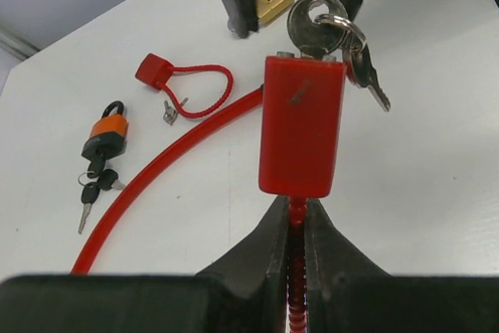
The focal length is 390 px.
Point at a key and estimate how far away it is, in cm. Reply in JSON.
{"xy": [90, 193], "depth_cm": 40.1}
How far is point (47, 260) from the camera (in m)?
0.39
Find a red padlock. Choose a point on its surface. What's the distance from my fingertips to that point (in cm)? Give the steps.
Where the fingertips would meet: pixel (296, 202), depth ~ 14.9 cm
Red padlock: pixel (302, 88), depth ~ 8.0 cm
Forward = object depth - fingertip depth = 8.0 - 14.9 = -6.9 cm
Right of the fingertips ~ 0.3 cm
Down from the fingertips ~ -3.2 cm
Straight-line distance = sqrt(forward**2 + right**2 + down**2) = sqrt((-6.9)**2 + 0.3**2 + (-3.2)**2) = 7.6 cm
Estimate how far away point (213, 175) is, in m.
0.34
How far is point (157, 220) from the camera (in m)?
0.35
